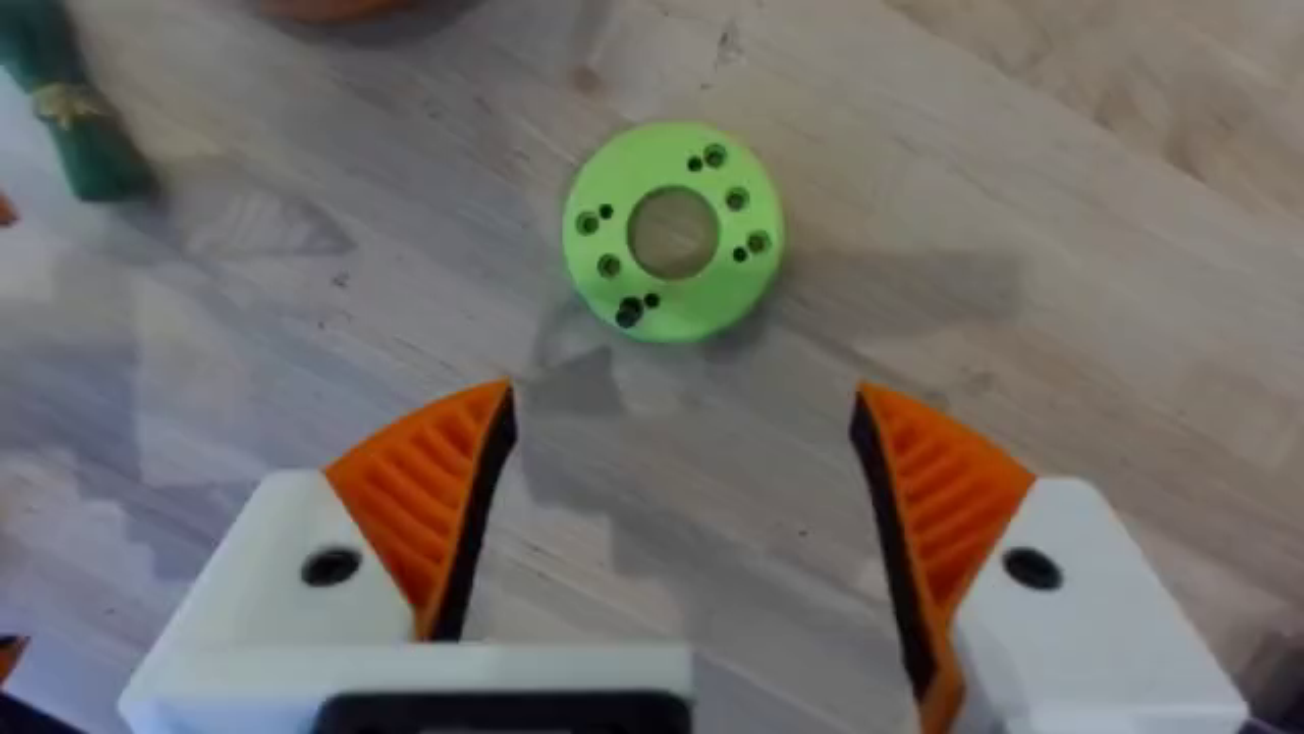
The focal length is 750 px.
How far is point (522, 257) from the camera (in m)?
0.317
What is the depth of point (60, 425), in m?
0.327
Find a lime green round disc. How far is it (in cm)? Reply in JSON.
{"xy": [667, 155], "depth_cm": 29.2}
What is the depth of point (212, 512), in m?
0.329
